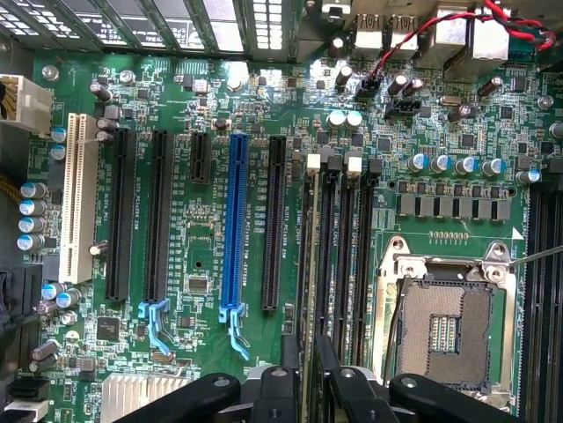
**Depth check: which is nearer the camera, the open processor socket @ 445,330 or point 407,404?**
point 407,404

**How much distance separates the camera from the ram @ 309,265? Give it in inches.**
7.0 in

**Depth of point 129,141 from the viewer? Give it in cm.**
18.1 cm

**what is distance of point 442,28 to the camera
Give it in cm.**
16.1 cm

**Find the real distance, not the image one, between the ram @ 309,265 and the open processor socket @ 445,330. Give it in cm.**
8.5 cm

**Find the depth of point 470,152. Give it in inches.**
7.5 in

